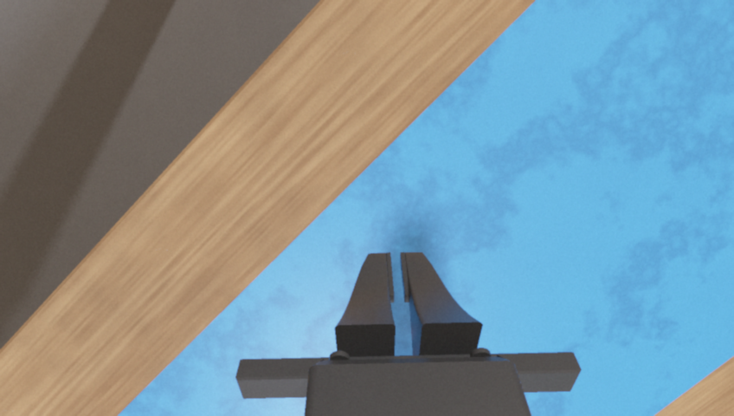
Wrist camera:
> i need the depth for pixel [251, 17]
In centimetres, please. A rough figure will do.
about 84 cm
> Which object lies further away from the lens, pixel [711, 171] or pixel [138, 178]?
pixel [138, 178]
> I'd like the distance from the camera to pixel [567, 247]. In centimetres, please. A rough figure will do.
about 28 cm
